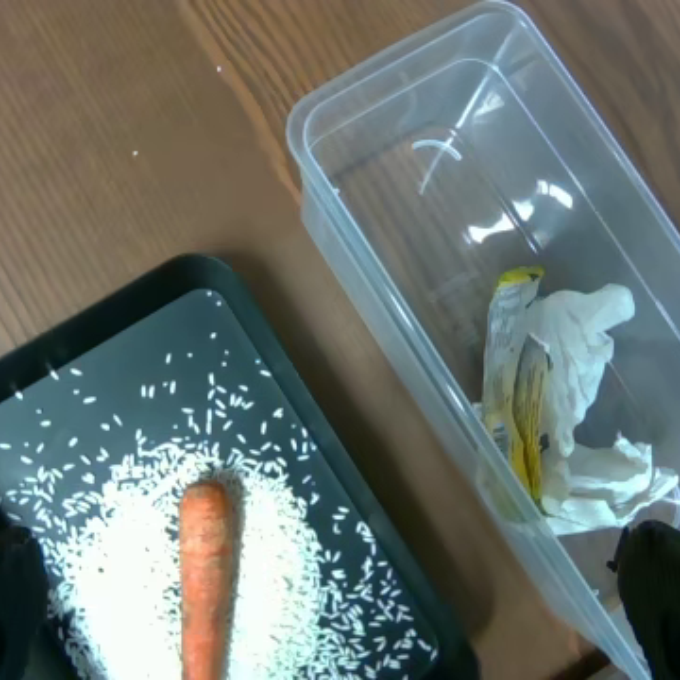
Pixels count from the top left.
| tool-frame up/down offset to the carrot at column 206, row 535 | Down: 0.15 m |
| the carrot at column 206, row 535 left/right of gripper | Left |
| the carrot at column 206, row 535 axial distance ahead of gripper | 0.17 m |
